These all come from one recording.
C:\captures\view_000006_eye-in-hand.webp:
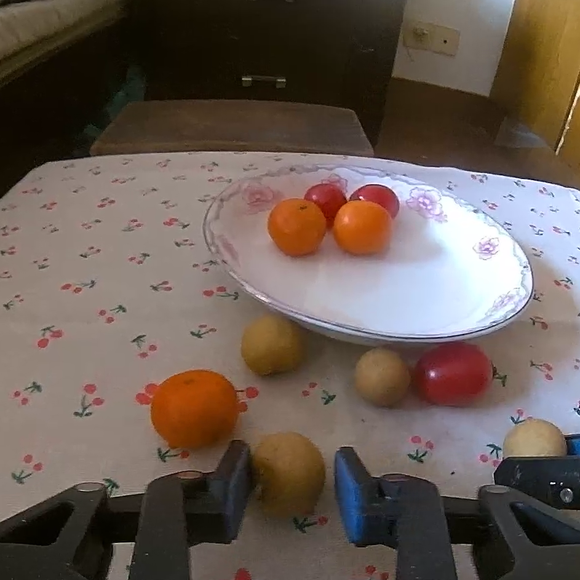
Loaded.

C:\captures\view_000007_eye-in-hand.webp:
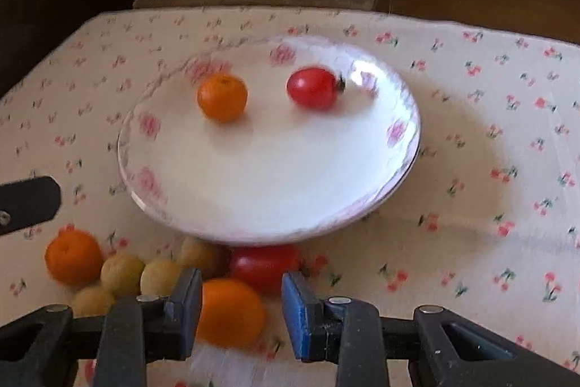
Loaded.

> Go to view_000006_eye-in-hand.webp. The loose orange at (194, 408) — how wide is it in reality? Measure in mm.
34mm
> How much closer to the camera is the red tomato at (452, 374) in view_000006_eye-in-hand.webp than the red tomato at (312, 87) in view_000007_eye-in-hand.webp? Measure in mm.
81mm
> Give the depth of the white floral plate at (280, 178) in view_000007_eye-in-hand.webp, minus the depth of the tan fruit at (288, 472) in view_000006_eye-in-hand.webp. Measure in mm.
114mm
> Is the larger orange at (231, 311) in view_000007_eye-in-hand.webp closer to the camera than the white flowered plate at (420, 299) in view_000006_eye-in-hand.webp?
Yes
